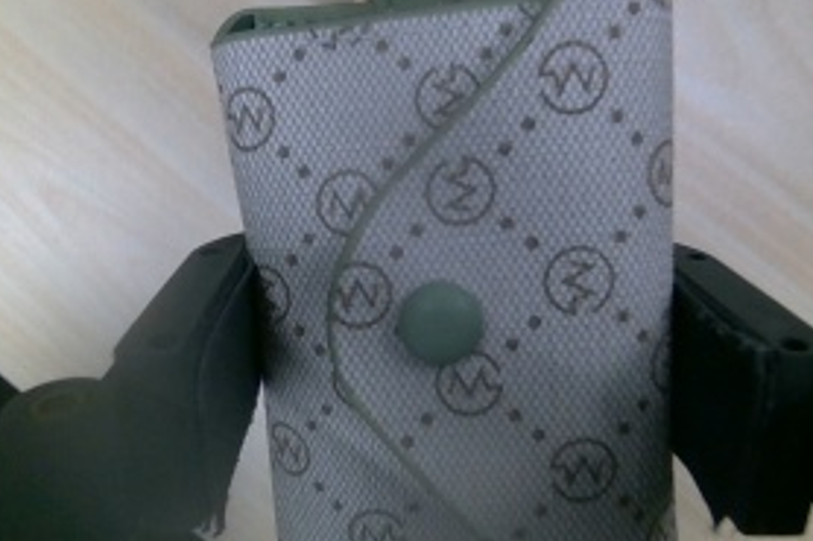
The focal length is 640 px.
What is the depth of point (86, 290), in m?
0.22
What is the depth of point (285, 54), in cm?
7.1
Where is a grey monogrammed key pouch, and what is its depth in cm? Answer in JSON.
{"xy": [451, 130], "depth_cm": 6.8}
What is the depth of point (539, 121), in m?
0.07
